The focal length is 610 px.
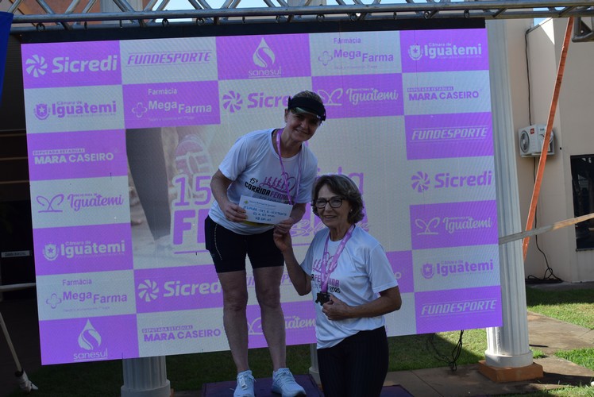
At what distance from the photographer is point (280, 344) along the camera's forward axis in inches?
126

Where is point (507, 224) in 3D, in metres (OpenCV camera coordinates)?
(1.64, 0.20, 4.79)

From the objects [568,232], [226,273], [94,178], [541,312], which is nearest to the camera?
[226,273]

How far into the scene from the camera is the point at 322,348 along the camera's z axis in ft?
8.20

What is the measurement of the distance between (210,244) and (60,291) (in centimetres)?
125

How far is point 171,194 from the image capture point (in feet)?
13.0

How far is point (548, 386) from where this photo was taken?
4.68 metres

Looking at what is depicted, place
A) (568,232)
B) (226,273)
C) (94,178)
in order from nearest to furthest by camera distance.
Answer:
(226,273), (94,178), (568,232)

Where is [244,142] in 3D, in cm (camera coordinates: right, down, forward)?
(-26, -28, 302)

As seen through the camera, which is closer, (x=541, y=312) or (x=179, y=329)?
(x=179, y=329)

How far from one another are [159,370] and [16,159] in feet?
26.9

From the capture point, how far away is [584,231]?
9477mm

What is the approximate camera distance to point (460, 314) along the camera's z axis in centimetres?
410

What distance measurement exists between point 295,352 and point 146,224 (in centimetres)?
293

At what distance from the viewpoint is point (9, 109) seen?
9.53 metres

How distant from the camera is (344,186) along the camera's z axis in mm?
2486

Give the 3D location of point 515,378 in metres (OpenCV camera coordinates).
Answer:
(1.74, 1.43, 4.87)

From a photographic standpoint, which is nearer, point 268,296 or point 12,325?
point 268,296

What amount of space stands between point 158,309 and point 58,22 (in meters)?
1.84

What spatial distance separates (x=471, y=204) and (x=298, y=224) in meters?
1.17

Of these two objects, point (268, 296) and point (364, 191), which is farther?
point (364, 191)

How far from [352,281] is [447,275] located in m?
1.87

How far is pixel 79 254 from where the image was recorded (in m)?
3.83
